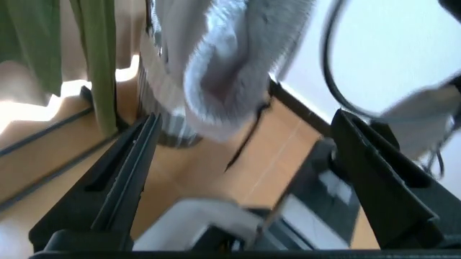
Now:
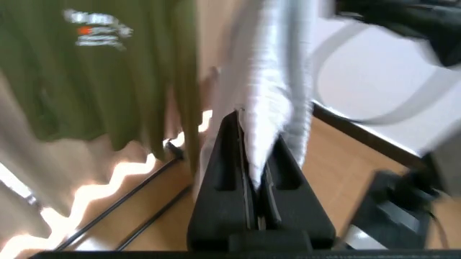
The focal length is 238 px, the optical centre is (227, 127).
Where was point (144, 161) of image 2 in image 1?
[44, 103]
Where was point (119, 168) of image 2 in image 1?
[3, 109]
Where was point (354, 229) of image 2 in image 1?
[291, 200]
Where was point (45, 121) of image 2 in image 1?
out of view
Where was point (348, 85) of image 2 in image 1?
[298, 56]
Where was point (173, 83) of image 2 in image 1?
out of view
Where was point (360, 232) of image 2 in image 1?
[297, 204]
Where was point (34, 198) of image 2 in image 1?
out of view
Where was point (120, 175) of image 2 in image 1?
[2, 119]
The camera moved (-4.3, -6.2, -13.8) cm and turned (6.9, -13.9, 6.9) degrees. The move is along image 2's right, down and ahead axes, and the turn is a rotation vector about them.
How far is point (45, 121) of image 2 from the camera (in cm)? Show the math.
In image 1: out of view, so can't triangulate
Depth ≈ 66.3 cm
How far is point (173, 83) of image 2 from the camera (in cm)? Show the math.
In image 1: out of view, so can't triangulate
Depth ≈ 54.4 cm
